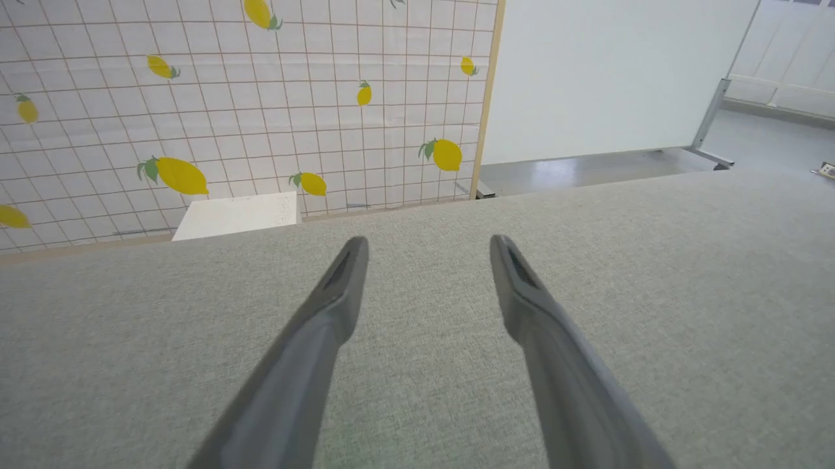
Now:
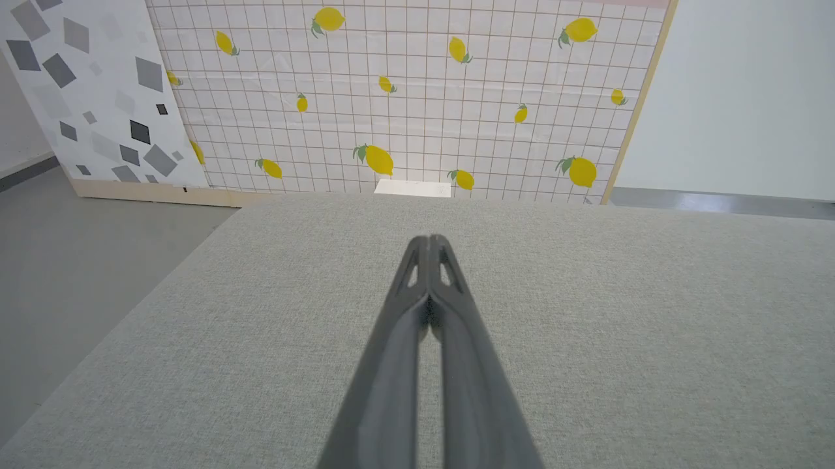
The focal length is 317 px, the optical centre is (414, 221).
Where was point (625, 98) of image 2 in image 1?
[475, 66]
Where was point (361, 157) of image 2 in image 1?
[153, 177]
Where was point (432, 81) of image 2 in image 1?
[233, 58]
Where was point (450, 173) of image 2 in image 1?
[292, 179]
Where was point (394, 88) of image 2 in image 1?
[175, 72]
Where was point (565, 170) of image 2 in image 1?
[429, 156]
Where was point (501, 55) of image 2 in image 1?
[322, 17]
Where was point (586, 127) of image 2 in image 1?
[441, 103]
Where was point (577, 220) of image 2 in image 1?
[445, 244]
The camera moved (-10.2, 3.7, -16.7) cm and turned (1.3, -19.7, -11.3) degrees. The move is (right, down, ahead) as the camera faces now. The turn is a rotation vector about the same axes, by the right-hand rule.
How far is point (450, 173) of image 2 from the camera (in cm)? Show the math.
Same point in image 1: (292, 179)
Lens distortion: small
With the camera's turn undone = (292, 179) rotated by (-1.3, 19.7, 11.3) degrees = (415, 177)
Parallax in x = 415 - 450 = -35 px
Pixels from centre = 415 - 414 = 1 px
Depth = (focal length * move right - pixels from centre * move ahead) / parallax = (317 * (-10.2) - 1 * (-16.7)) / (-35) = (-3233.4 - (-16.7)) / (-35) = -3216.7 / (-35) = 91.9 cm
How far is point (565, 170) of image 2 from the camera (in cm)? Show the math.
Same point in image 1: (429, 156)
Lens distortion: small
With the camera's turn undone = (429, 156) rotated by (-1.3, 19.7, 11.3) degrees = (557, 174)
Parallax in x = 557 - 565 = -8 px, too small to triangulate
Depth by eye: about 89.3 cm
